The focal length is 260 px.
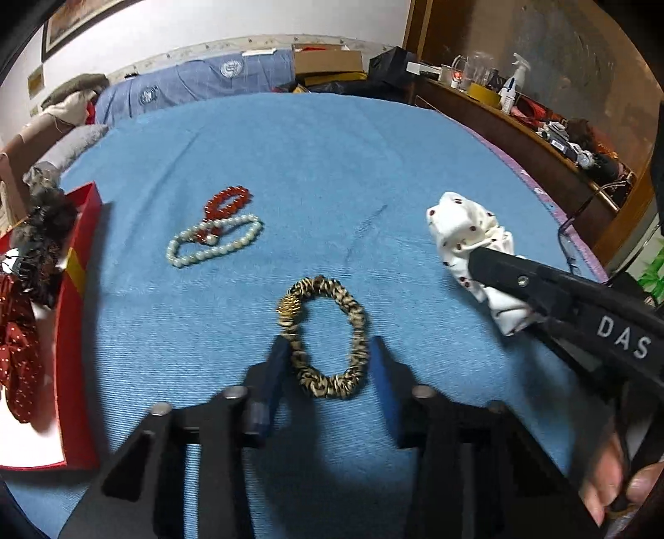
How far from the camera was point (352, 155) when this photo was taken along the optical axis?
0.272m

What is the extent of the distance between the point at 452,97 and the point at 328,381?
100.4cm

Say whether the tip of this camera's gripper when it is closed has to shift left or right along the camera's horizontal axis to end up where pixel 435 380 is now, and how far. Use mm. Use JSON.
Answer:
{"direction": "right", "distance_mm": 57}

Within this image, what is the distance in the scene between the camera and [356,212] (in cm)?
20.0

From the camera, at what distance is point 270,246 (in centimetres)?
16.7

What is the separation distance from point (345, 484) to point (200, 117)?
512 millimetres

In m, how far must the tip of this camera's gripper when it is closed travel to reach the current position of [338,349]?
0.006

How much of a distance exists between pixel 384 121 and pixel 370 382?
1.421 feet

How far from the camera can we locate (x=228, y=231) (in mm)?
173

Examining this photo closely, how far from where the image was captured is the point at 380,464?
0.092m

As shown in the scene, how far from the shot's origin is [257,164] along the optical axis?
0.238m

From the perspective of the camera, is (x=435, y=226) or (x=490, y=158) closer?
(x=435, y=226)

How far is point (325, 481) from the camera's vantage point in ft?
0.279

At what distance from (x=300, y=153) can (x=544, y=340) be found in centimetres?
29.6

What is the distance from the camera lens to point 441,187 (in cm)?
25.2

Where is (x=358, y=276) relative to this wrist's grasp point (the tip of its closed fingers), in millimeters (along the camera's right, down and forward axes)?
(18, -36, 29)

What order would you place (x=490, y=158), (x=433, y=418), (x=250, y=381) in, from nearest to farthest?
1. (x=433, y=418)
2. (x=250, y=381)
3. (x=490, y=158)

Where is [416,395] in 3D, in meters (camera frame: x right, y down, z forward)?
(0.028, 0.039, 0.074)

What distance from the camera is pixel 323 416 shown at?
0.105 m

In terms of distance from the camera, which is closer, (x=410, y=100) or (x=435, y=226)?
(x=435, y=226)

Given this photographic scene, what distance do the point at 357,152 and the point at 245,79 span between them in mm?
1351

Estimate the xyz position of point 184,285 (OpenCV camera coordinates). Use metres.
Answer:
(-0.090, 0.004, 0.140)

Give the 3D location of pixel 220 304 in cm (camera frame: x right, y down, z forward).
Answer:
(-6.2, 1.5, 13.5)

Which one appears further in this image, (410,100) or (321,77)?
(410,100)

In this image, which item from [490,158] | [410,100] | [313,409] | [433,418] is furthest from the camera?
[410,100]

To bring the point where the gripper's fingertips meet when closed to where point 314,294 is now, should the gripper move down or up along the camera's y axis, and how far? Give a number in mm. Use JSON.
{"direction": "up", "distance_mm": 26}

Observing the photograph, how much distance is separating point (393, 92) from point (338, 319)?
1382mm
